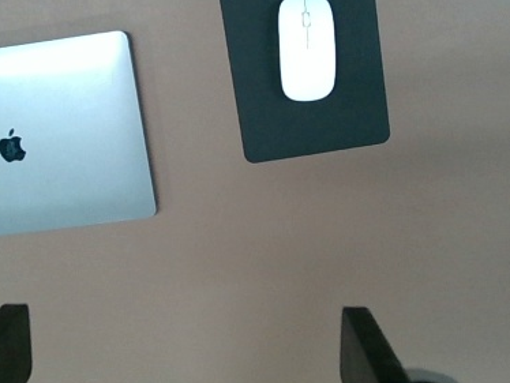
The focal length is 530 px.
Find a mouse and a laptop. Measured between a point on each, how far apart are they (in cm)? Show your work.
Mouse: pixel (306, 26), depth ≈ 54.2 cm
Laptop: pixel (10, 141), depth ≈ 59.0 cm
Difference across the image ≈ 34.4 cm
Depth difference = 59.0 - 54.2 = 4.8 cm
Total distance = √(difference across the image² + depth difference²) = √(34.4² + 4.8²) = 34.7 cm
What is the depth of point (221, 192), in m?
0.607
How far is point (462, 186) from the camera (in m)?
0.601
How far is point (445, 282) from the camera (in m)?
0.624
